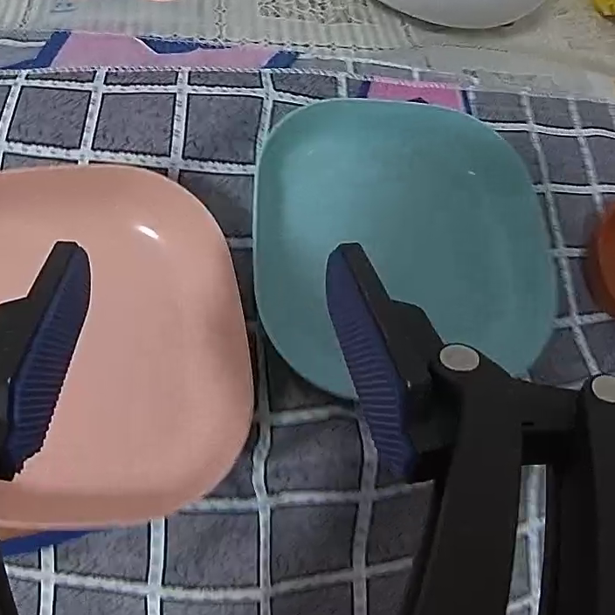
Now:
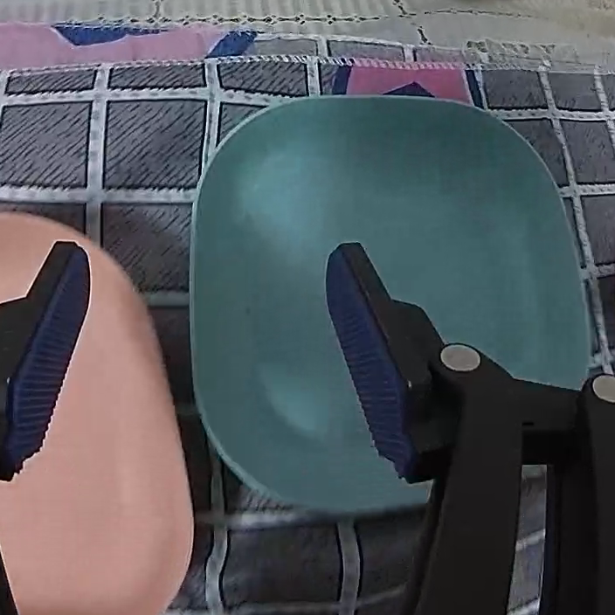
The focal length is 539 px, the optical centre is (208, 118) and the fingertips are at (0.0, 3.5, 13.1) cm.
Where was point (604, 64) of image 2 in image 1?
[578, 92]
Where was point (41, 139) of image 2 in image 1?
[135, 118]
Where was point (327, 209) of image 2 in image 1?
[352, 182]
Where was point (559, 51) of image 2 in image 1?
[539, 80]
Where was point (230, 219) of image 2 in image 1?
[280, 189]
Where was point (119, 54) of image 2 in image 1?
[193, 61]
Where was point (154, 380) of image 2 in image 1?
[223, 304]
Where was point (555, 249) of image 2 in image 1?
[530, 232]
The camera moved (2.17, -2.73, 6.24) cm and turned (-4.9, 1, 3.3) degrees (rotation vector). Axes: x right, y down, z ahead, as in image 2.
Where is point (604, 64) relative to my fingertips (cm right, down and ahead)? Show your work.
In image 1: (578, 92)
Lens distortion: too large to triangulate
Depth by eye ≈ 23.9 cm
Right of the camera ≈ 22.0 cm
Down from the camera ≈ -3.0 cm
Offset = (right, down, depth) - fingertips = (22.0, -3.0, 23.9) - (0.0, 3.5, 13.1) = (22.0, -6.5, 10.8) cm
Between the fingers? no
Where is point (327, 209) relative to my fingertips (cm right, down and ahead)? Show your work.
In image 1: (352, 182)
Lens distortion: small
Corrected for the turn = (352, 182) rotated by (4.9, -1, -3.3) degrees = (343, 127)
Disparity in y = 127 - 209 = -82 px
Pixels from centre = 127 - 118 = 9 px
Depth = (focal length * move down - pixels from centre * move ahead) / disparity = (539 * (-2.73) - 9 * 6.24) / (-82) = (-1471.47 - 56.16) / (-82) = -1527.63 / (-82) = 18.6 cm
Right of the camera = (x - centre x) * depth / focal length = (327 - 208) * 18.6 / 539 = 4.1 cm
Down from the camera = (y - centre y) * depth / focal length = (209 - 118) * 18.6 / 539 = 3.1 cm
Offset = (right, down, depth) - fingertips = (4.1, 3.1, 18.6) - (0.0, 3.5, 13.1) = (4.1, -0.4, 5.5) cm
Between the fingers? no
